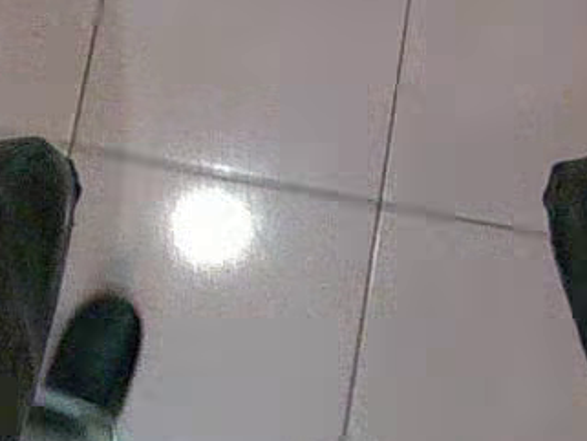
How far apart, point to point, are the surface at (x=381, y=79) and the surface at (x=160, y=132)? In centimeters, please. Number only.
21.4
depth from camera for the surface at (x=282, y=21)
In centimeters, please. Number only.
68.6
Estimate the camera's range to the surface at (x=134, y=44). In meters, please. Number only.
0.659
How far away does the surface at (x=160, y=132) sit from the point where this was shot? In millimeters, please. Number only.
660
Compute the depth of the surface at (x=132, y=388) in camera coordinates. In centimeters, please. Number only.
64.2
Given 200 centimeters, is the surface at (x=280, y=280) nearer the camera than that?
yes
